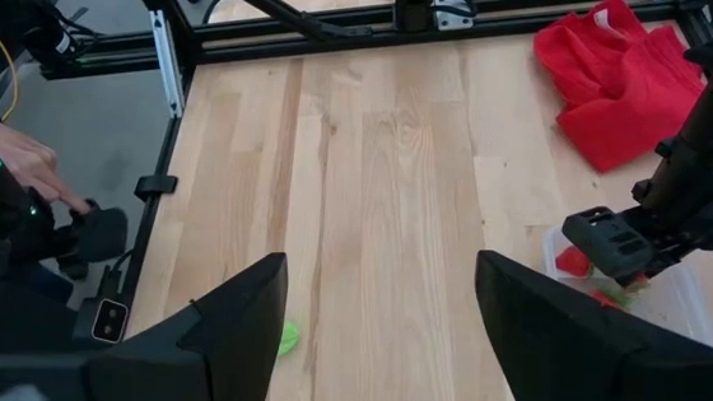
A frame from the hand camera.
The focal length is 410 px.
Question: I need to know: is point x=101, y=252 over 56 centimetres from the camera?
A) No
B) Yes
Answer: A

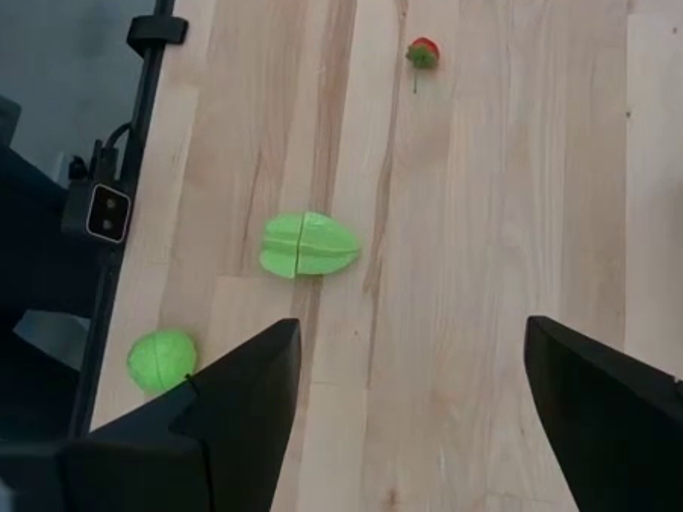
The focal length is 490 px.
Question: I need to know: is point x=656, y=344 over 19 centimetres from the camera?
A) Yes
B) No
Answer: A

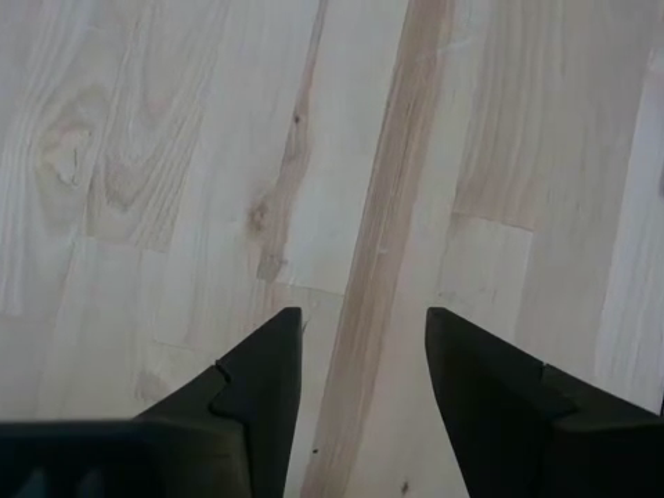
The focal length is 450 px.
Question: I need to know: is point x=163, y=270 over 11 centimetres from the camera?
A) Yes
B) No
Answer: A

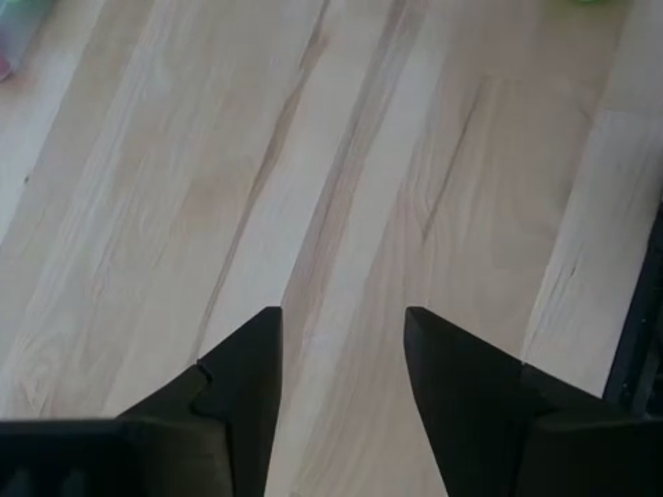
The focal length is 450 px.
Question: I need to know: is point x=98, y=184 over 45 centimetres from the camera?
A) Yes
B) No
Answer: B

